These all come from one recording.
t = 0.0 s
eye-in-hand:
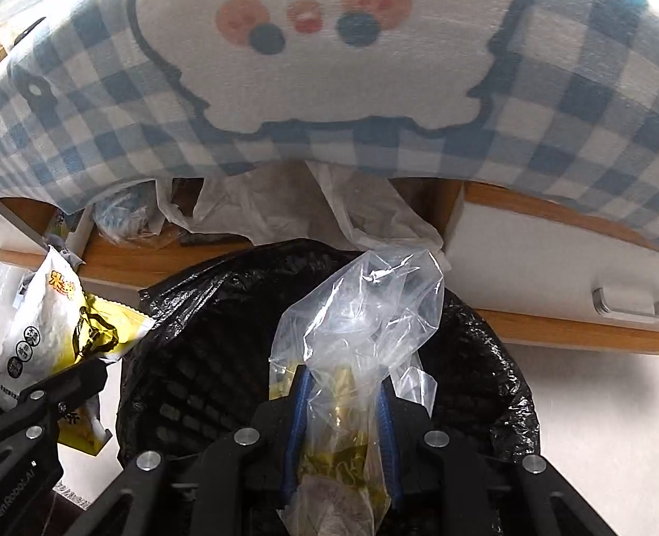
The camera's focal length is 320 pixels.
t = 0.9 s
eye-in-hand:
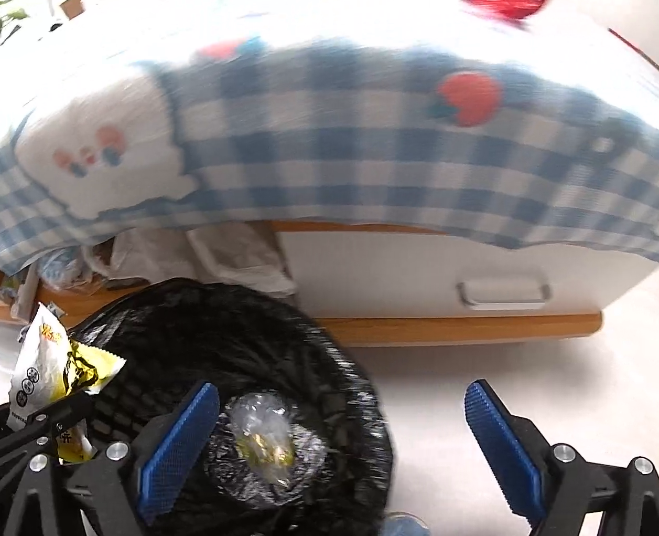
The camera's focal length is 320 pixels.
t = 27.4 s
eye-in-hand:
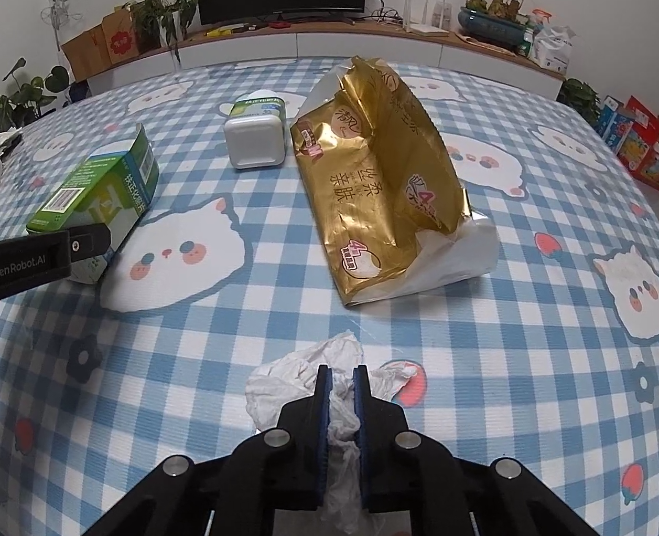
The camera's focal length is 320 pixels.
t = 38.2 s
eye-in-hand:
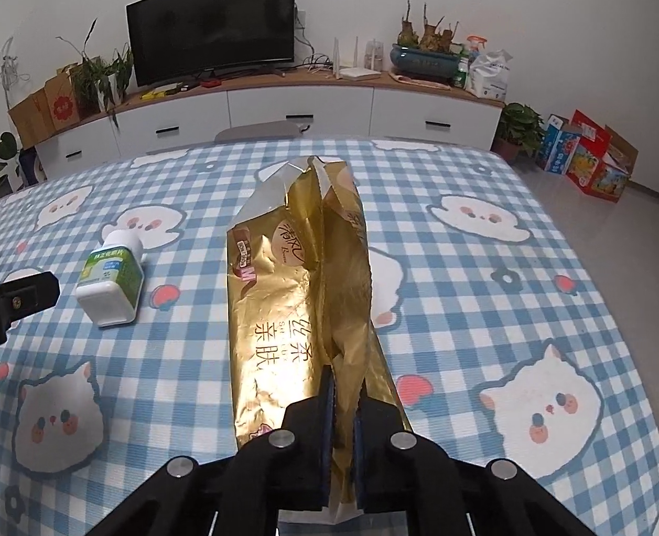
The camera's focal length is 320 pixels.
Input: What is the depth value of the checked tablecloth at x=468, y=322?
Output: approx. 21.0 cm
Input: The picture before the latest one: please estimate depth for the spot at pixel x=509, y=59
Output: approx. 96.9 cm
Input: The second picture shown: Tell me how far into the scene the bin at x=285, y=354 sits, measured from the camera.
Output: approx. 28.8 cm
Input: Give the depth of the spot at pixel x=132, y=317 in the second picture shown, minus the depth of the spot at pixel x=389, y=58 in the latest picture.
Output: -96.5 cm
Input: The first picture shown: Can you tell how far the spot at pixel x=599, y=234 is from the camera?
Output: approx. 15.2 cm
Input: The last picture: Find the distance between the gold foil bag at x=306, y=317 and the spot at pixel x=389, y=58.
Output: approx. 145.1 cm
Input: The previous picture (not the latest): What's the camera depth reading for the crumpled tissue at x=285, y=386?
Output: approx. 11.4 cm
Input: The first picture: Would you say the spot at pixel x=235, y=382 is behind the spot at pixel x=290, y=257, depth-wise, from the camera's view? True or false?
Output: true
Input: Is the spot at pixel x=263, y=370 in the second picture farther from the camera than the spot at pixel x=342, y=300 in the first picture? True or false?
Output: true
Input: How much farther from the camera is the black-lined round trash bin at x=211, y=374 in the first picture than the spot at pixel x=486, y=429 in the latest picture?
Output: 9.7 cm
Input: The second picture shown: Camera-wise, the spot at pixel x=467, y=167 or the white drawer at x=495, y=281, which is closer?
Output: the spot at pixel x=467, y=167
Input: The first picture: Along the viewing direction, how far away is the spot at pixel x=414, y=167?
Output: approx. 11.1 cm
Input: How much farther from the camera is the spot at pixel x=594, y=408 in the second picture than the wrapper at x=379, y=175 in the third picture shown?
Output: 21.7 cm
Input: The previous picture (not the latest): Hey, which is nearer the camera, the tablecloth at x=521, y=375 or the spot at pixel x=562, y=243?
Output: the tablecloth at x=521, y=375
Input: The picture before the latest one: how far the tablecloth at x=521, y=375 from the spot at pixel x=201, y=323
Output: approx. 16.4 cm
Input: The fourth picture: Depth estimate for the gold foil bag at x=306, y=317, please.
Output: approx. 16.4 cm
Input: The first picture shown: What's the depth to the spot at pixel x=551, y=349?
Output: approx. 41.2 cm
